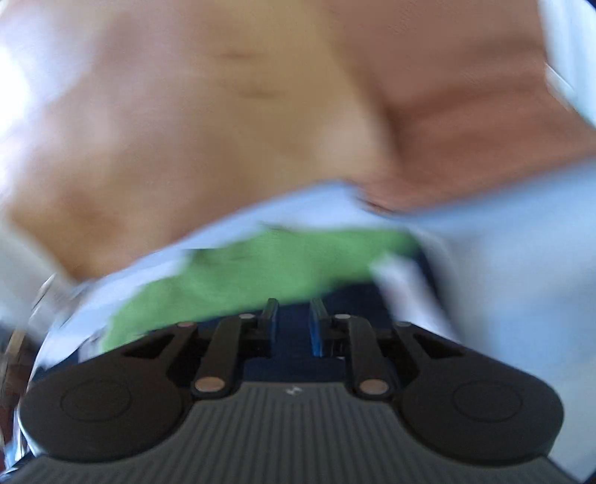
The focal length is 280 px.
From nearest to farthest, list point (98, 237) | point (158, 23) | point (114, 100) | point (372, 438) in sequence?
point (372, 438) → point (158, 23) → point (114, 100) → point (98, 237)

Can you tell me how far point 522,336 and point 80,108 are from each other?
1.639ft

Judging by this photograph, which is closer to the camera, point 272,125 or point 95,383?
point 95,383

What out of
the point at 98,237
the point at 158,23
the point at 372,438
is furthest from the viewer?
the point at 98,237

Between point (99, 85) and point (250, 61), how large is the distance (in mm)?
193

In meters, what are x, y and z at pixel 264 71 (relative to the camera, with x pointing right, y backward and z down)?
(-0.030, -0.237, -0.169)

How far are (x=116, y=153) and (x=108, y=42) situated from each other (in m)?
0.15

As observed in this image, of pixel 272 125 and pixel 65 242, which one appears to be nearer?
pixel 272 125

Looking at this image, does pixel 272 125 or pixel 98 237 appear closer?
pixel 272 125

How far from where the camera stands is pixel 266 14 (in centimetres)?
19.7

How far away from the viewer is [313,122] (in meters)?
0.27

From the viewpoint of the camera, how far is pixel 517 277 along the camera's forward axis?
0.492 ft

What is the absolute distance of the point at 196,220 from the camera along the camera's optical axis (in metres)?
0.36

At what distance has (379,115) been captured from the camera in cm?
25.2

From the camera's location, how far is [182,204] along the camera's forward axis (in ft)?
1.15

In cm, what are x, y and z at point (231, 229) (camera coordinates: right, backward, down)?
(-8.6, -36.5, -1.7)

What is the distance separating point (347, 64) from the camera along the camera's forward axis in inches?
8.78

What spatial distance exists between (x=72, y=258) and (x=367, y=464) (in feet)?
2.01

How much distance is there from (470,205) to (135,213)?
1.381 feet

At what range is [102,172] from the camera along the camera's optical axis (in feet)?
1.03

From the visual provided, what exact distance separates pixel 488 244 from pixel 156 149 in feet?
1.19

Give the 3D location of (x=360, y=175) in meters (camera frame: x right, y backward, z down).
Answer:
(0.071, -0.296, -0.073)

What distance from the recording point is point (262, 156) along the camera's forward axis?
0.983 ft
